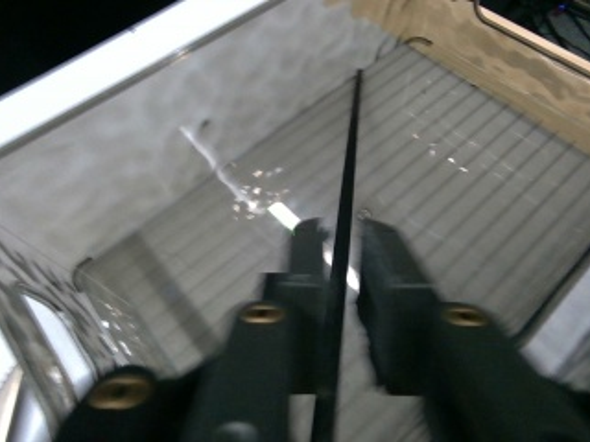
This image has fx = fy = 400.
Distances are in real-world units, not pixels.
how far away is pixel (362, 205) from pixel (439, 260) 5 centimetres
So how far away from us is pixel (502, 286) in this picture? 18 centimetres
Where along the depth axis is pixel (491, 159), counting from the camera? 21 centimetres
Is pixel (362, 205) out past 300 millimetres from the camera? No
